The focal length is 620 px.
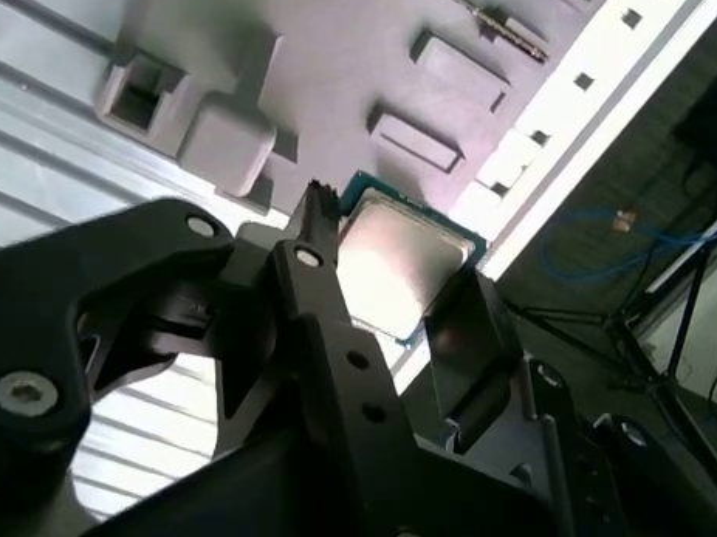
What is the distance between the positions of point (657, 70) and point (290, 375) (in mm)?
355

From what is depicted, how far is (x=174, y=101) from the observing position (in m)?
0.32

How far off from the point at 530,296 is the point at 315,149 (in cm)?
122.7

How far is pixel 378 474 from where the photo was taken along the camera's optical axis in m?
0.07

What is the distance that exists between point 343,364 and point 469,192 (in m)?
0.33

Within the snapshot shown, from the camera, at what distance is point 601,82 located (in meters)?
0.37

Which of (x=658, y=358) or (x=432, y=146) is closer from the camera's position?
(x=432, y=146)

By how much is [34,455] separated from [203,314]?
48 mm

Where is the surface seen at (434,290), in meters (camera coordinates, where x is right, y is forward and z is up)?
(0.019, 0.155, -0.006)

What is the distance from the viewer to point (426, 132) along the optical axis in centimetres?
36.6

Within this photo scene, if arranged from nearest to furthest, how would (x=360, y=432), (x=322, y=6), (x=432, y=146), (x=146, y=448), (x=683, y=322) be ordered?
1. (x=360, y=432)
2. (x=322, y=6)
3. (x=432, y=146)
4. (x=146, y=448)
5. (x=683, y=322)

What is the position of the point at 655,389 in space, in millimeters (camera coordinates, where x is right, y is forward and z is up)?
(581, 1192, -236)

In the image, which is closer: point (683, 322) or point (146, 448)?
point (146, 448)

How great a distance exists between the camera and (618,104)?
0.37 meters

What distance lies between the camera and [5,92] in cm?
34.7

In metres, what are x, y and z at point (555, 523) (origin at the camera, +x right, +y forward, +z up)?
(0.027, 0.082, -0.035)

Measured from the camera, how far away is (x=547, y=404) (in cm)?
11.0

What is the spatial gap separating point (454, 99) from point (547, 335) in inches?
51.50

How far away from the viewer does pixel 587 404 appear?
1717mm

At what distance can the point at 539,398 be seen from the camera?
0.364 ft

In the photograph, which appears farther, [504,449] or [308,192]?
[308,192]

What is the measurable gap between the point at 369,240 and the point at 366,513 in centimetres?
8.8

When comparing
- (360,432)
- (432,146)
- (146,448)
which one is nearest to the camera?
(360,432)
